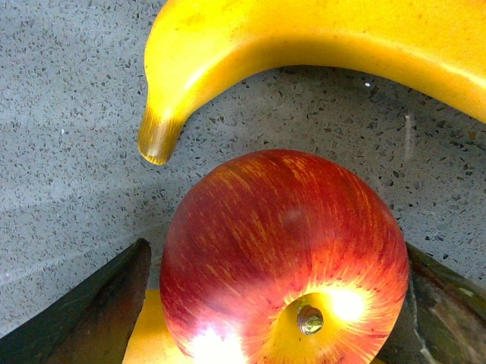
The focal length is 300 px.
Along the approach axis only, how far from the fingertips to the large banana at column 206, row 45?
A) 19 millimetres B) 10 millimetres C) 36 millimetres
C
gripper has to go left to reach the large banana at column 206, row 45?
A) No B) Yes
B
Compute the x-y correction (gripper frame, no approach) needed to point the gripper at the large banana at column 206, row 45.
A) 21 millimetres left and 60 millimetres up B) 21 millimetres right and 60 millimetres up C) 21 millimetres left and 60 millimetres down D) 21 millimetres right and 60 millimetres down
A
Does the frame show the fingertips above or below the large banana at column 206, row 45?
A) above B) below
B
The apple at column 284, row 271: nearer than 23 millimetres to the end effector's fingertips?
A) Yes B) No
B
